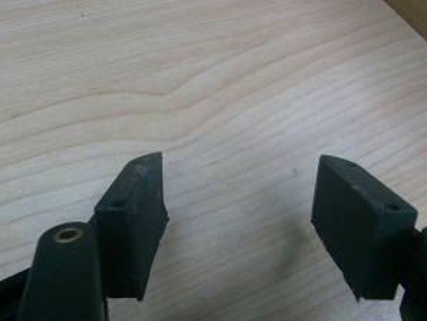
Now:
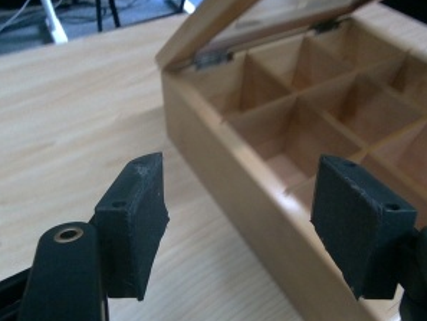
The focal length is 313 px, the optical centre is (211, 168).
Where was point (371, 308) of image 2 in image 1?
out of view
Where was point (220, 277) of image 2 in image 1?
[402, 85]
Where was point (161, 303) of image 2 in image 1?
[315, 104]
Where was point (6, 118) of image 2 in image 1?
out of view
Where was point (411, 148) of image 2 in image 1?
out of view
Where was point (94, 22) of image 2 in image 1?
out of view
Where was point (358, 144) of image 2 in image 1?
out of view
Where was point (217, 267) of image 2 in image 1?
[395, 73]
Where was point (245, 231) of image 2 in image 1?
out of view
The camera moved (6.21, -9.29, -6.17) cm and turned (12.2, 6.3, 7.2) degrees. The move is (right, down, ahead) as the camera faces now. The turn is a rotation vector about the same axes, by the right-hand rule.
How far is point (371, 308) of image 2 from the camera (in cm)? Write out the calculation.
Match in image 1: out of view, so can't triangulate
Depth by eye ≈ 13.9 cm
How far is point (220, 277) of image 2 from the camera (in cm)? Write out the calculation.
Match in image 1: (402, 85)
Lens distortion: small
Corrected for the turn = (402, 85) rotated by (-12.2, -6.3, -7.2) degrees = (345, 137)
Parallax in y = 137 − 277 = -140 px
Pixels from centre = 137 − 168 = -31 px
Depth = (focal length × move down − pixels from centre × move ahead) / parallax = (313 × (-9.29) − (-31) × (-6.17)) / (-140) = (-2907.77 − 191.27) / (-140) = -3099.04 / (-140) = 22.1 cm
